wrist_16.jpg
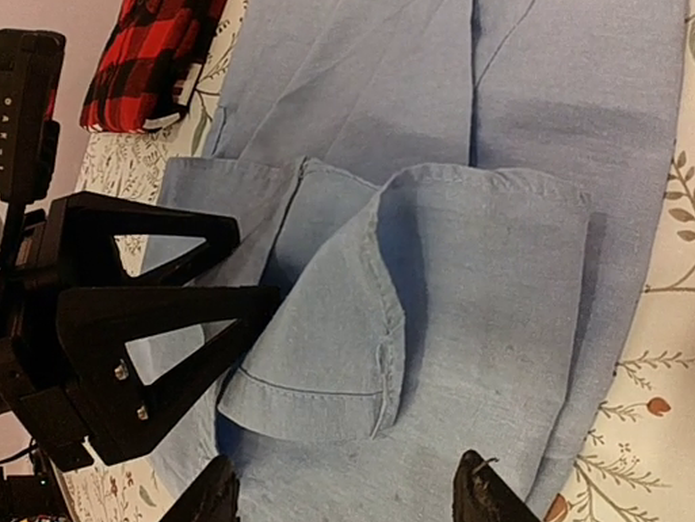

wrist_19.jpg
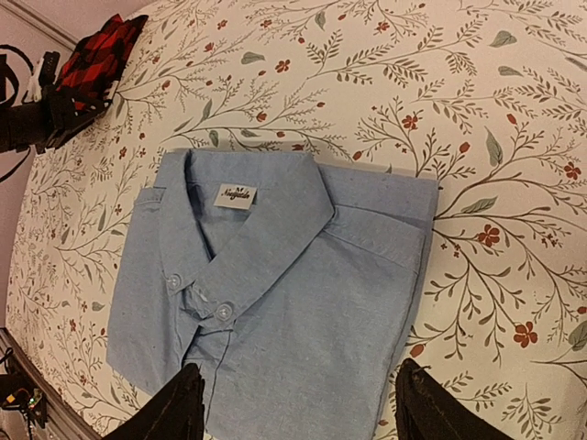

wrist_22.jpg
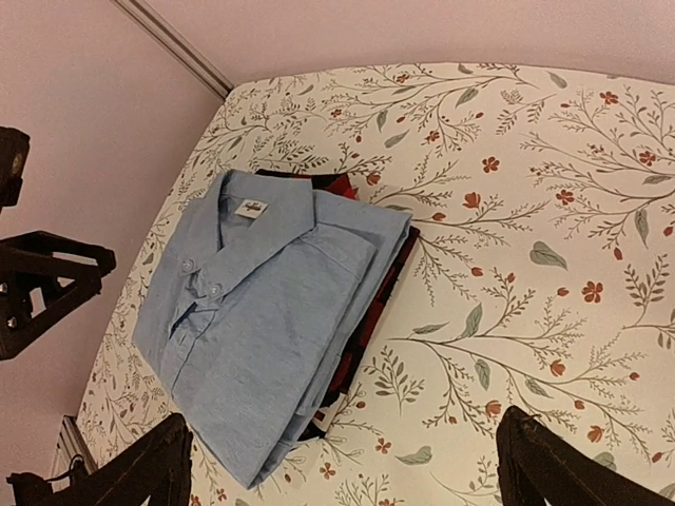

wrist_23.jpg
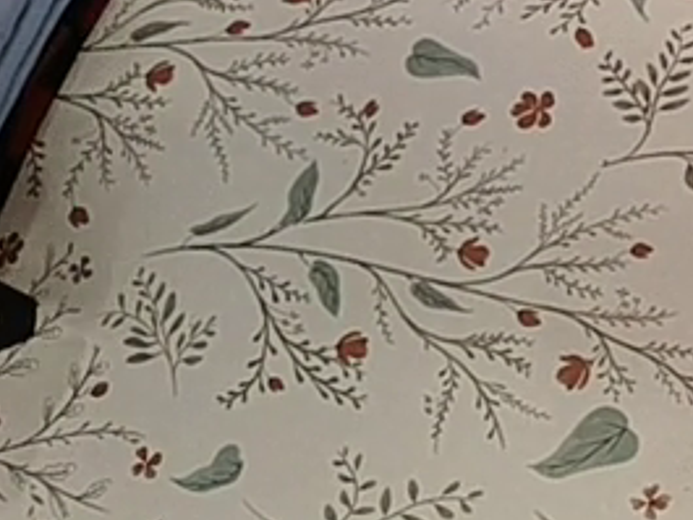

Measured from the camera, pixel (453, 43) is 35 cm away.
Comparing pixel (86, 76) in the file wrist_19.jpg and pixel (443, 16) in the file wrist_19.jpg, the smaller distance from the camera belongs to pixel (443, 16) in the file wrist_19.jpg.
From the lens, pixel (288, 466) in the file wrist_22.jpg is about 28 cm away.
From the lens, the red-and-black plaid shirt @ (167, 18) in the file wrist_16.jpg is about 34 cm away.
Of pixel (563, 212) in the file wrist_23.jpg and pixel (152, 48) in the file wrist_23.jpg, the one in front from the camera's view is pixel (563, 212) in the file wrist_23.jpg.
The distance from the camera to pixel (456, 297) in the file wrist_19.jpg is 19 cm.
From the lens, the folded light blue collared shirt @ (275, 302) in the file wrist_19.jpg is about 21 cm away.
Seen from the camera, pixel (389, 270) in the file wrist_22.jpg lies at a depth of 29 cm.
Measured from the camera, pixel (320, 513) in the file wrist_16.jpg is 16 cm away.
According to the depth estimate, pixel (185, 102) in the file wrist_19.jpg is 33 cm from the camera.
